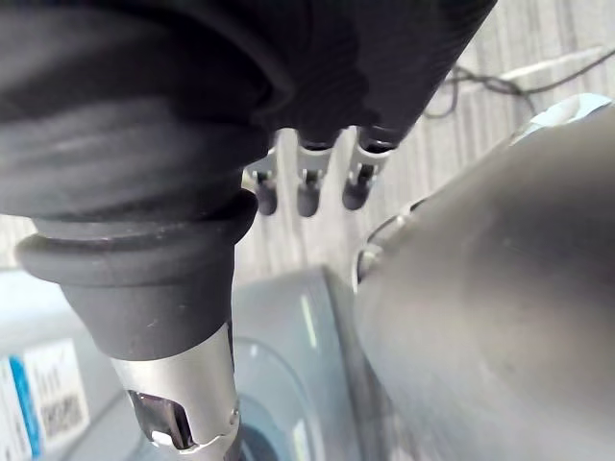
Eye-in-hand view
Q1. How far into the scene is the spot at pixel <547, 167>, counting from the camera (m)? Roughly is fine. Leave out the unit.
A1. 0.09

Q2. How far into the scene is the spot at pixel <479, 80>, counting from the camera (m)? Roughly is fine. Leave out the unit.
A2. 0.52

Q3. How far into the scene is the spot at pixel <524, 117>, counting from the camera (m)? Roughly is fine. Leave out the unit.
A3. 0.49

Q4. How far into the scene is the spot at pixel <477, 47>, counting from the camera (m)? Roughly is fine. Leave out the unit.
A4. 0.51

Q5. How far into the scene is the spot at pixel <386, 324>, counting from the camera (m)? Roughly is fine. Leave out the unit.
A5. 0.12

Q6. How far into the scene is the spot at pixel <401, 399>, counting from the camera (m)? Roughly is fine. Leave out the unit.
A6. 0.12

